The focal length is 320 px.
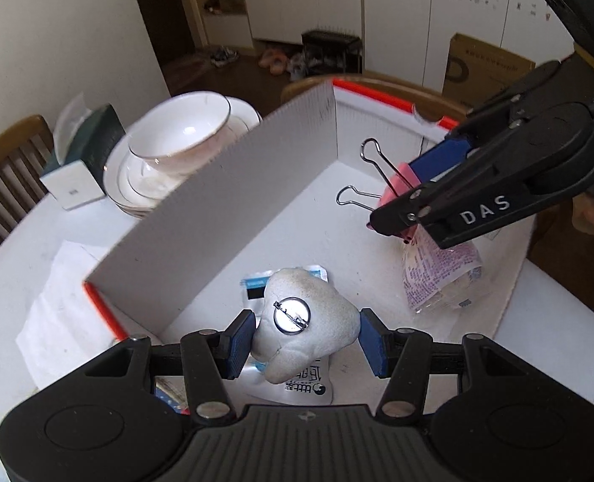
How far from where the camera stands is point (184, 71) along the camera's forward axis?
2.297 m

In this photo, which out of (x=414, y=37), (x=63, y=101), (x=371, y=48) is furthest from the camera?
(x=371, y=48)

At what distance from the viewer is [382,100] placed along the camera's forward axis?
255 millimetres

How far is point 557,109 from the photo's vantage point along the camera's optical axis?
0.084 metres

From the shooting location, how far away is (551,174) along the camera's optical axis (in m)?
0.077

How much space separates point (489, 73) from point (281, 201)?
147.2cm

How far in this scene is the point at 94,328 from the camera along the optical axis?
0.881 feet

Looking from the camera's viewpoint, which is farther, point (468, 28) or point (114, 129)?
point (468, 28)

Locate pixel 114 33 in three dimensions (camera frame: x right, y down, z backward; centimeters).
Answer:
(-64.7, -72.6, -79.8)

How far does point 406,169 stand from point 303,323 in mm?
129

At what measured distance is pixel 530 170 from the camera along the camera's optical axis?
0.080 metres

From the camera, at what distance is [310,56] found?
190.7 centimetres

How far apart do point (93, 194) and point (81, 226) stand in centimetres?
4.8

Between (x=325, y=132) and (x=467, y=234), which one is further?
(x=325, y=132)

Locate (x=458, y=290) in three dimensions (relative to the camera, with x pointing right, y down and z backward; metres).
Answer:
(0.110, 0.034, -0.195)

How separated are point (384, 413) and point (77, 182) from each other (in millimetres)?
442

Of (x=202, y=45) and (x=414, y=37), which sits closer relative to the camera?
(x=414, y=37)

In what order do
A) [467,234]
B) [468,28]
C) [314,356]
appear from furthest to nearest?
[468,28] > [314,356] > [467,234]

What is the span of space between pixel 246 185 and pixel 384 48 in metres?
1.790

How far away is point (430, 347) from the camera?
0.088 m

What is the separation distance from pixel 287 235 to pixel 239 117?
173 millimetres

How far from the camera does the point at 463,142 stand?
0.175 metres

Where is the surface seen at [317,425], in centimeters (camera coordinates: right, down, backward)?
(0.4, 3.7, -5.6)
